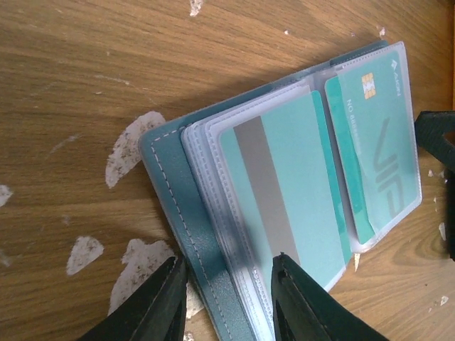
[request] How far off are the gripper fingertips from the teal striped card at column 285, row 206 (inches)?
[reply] 1.3 in
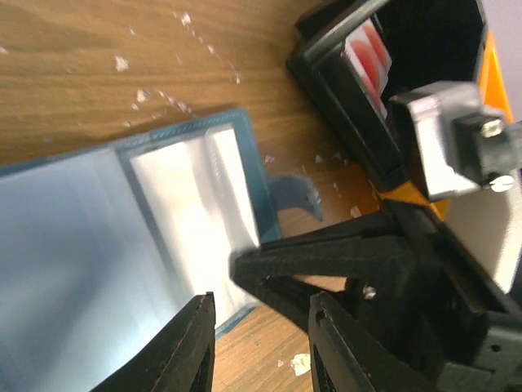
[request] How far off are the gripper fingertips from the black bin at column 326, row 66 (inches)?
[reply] 5.5 in
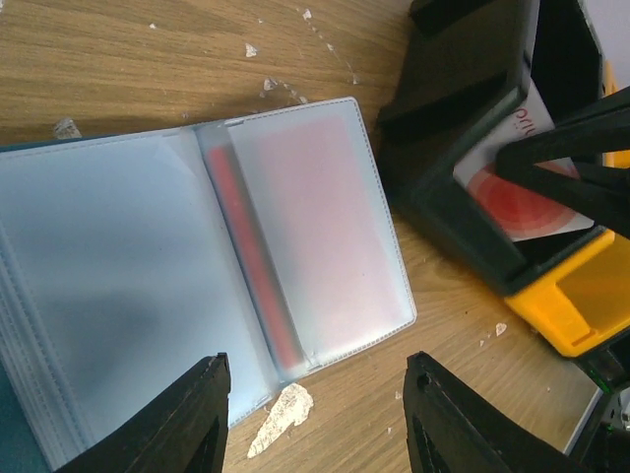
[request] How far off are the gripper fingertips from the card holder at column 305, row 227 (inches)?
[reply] 2.4 in
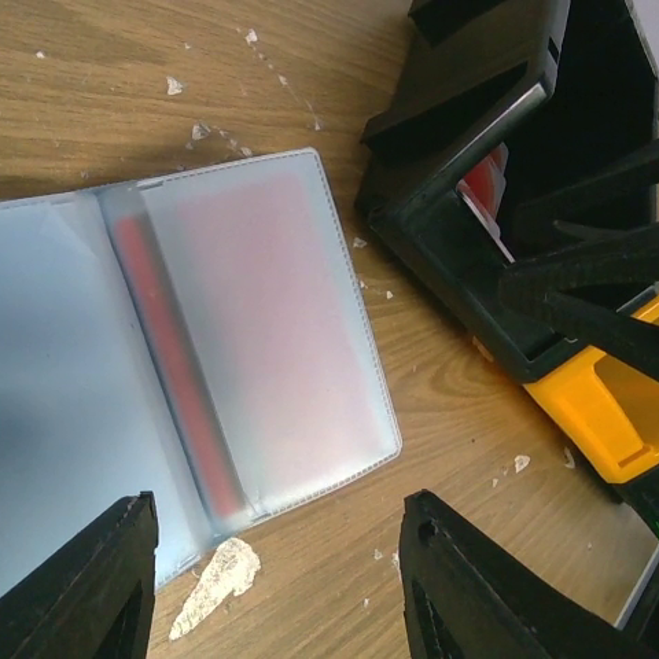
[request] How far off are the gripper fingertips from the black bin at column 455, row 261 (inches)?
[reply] 5.8 in
